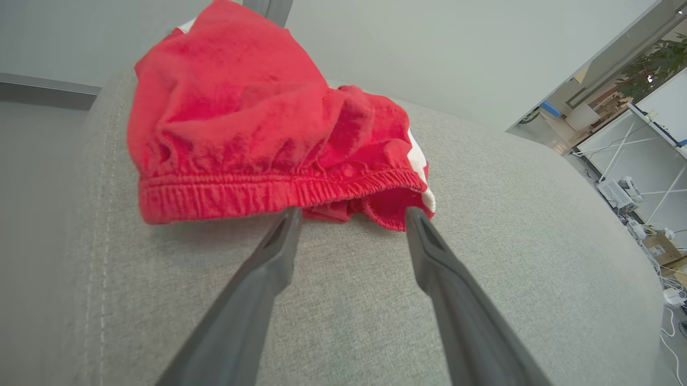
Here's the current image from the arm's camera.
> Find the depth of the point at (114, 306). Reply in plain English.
5.0 inches or so.
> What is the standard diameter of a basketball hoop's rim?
A standard basketball rim is 18 inches (about 46 cm) in diameter.
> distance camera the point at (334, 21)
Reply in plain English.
Estimated at 20.3 inches.
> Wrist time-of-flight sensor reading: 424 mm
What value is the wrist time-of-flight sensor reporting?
The wrist time-of-flight sensor is reporting 424 mm.
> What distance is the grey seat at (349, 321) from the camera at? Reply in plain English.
The camera is 5.9 inches from the grey seat at (349, 321).
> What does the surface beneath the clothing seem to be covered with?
Woven fabric
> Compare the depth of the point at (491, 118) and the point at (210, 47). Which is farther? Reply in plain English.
The farther one is the point at (491, 118).
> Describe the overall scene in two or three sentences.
A crumpled red garment with an elasticated edge and some white trim lies on a grey, padded-looking surface. Two dark gripper fingers reach in from the bottom of the view. In the background on the right there are cables, a cardboard box, a white table-like frame and a green plant.
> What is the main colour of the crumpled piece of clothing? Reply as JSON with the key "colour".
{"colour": "red"}
